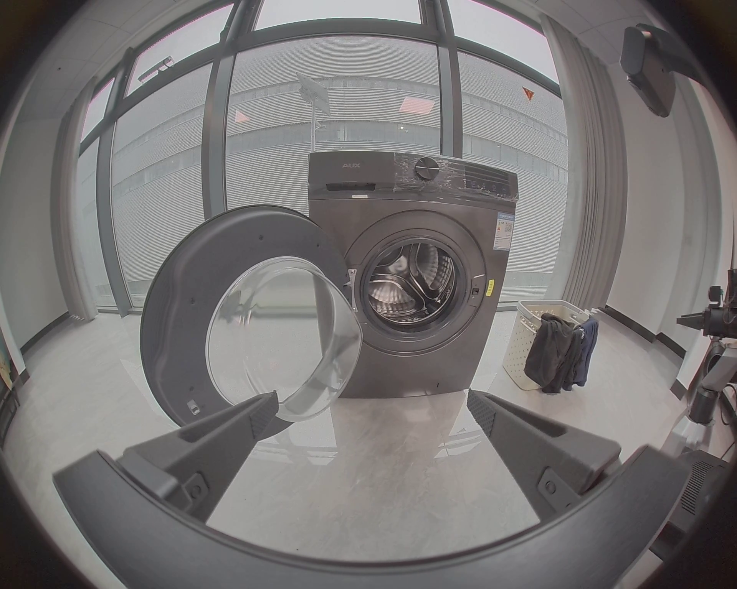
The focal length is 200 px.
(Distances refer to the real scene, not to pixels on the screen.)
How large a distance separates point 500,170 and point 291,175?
3.643 ft

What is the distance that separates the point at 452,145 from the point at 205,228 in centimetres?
125.8

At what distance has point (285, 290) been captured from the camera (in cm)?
33.7

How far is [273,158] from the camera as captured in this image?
101.0cm

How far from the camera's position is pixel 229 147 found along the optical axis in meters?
0.943

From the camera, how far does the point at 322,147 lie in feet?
3.297

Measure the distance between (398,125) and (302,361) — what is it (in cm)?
133.3

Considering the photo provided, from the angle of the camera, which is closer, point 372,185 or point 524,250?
point 372,185

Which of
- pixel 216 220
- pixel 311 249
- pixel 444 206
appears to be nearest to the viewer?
pixel 216 220

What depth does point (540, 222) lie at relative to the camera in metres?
1.255

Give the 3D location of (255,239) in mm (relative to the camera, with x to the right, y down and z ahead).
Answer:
(-161, -79, 258)

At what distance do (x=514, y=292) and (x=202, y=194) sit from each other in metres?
2.520

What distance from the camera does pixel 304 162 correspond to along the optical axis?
1035mm

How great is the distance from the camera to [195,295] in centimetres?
19.6

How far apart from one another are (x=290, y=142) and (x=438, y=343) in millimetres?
1334

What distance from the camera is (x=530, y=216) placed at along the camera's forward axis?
1.235m

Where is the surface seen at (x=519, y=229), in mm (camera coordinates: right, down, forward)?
(1169, -503, 1276)

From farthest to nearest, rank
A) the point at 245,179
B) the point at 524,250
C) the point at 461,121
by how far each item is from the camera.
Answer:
the point at 524,250 > the point at 245,179 > the point at 461,121

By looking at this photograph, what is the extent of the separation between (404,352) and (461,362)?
0.237 meters

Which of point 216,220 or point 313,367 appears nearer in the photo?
point 216,220

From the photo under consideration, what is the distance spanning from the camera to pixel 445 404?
703 mm

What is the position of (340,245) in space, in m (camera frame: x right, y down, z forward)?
(-0.072, -0.126, 0.507)

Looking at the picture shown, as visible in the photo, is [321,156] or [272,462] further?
[272,462]
